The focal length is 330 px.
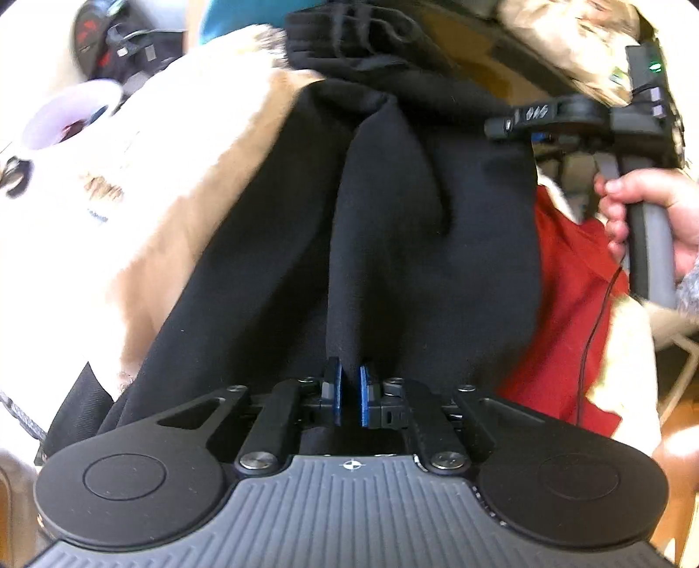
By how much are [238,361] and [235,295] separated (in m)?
0.04

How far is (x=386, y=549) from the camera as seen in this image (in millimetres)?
38

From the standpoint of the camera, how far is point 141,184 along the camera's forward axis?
0.565ft

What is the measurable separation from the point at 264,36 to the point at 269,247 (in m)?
0.30

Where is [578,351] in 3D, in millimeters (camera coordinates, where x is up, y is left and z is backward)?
(-57, -198, -228)

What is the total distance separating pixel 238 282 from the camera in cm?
18.0

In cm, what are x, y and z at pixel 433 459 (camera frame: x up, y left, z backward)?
(-3.6, -1.7, -6.0)

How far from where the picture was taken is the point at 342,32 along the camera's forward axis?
9.77 inches

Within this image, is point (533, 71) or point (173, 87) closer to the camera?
point (173, 87)

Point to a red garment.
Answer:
[568,306]

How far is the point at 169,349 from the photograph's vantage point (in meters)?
0.15

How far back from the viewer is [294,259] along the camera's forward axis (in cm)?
19.8

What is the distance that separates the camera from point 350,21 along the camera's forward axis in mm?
244

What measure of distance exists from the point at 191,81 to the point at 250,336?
0.798 feet

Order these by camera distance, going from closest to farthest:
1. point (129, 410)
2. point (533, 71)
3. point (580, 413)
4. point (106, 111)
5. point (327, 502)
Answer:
point (327, 502)
point (129, 410)
point (580, 413)
point (533, 71)
point (106, 111)

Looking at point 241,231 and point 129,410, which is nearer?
point 129,410

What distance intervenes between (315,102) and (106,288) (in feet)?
0.72

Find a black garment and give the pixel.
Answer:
[393, 218]

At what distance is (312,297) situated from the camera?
196 millimetres
